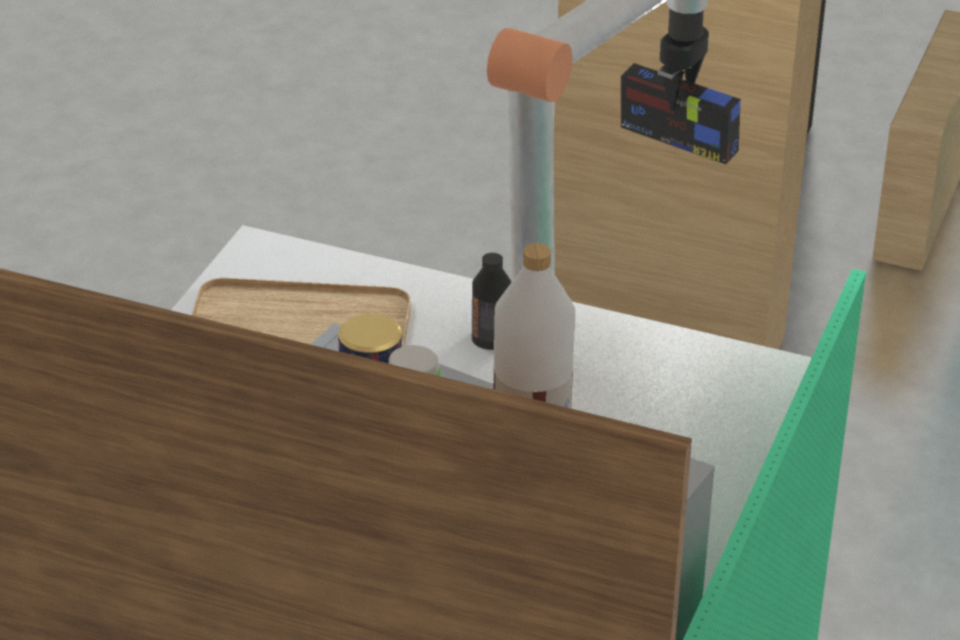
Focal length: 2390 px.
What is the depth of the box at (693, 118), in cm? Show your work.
Real size ≈ 18.2 cm
Endpoints: (621, 94), (738, 133)
Size in pixels = √((738 − 621)² + (133 − 94)²) = 123 px
Depth = focal length × real size / size in pixels = 2390 × 18.2 / 123 = 353.6 cm
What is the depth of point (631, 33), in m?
4.362
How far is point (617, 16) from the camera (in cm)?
304.1
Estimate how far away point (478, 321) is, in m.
3.408
